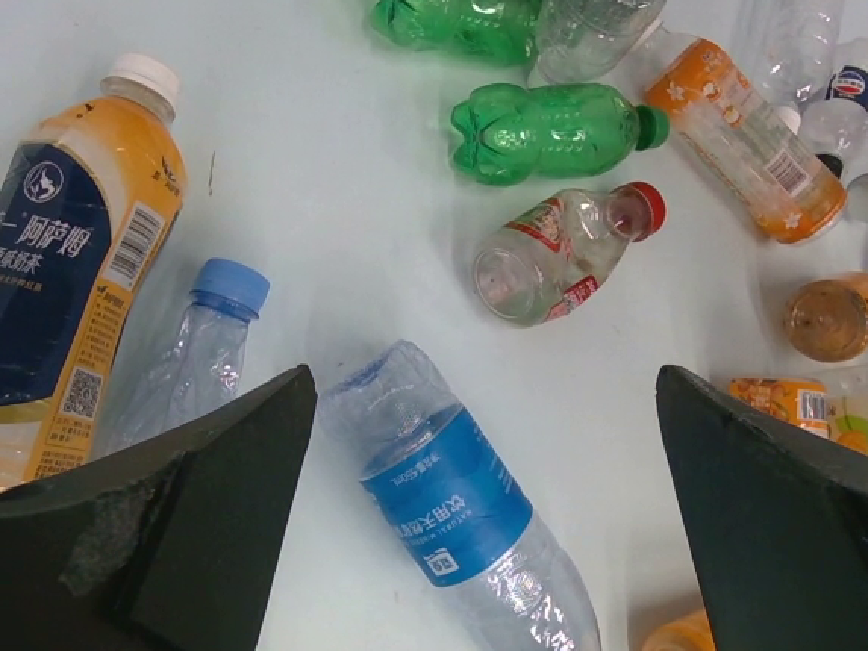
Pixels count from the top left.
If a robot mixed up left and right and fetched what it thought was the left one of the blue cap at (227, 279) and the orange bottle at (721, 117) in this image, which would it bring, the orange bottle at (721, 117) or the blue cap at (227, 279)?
The orange bottle.
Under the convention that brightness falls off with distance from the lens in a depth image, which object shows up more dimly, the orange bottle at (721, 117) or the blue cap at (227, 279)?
The orange bottle.
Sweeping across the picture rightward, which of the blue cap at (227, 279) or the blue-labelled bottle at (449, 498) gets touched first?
The blue cap.
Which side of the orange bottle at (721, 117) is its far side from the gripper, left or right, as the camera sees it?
Right.
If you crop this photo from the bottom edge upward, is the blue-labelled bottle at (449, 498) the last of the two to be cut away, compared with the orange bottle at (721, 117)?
No.
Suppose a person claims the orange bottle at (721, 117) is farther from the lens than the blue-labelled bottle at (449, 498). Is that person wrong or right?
Right.
